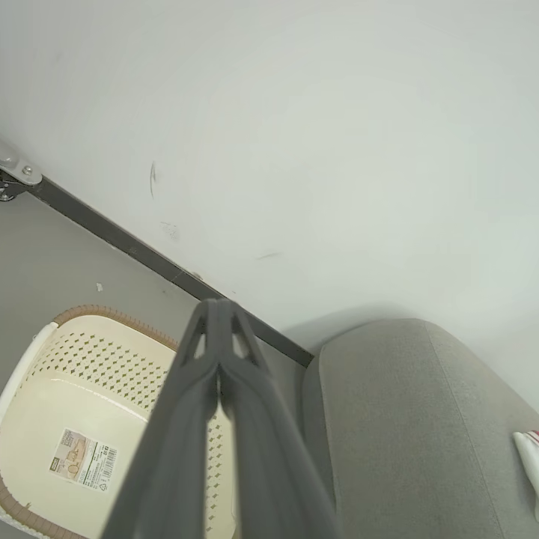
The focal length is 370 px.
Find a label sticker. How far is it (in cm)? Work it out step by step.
Pixel: (83, 461)
Endpoints: (56, 450), (112, 471)
Span in pixels = √((112 - 56)² + (471 - 450)²) = 60 px
Physical span ≈ 7.9 cm
Depth = focal length · physical span / span in pixels = 370 · 7.9 / 60 = 48.7 cm
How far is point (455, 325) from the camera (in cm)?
77.2
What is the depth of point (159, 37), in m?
0.478
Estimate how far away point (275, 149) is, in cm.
56.5
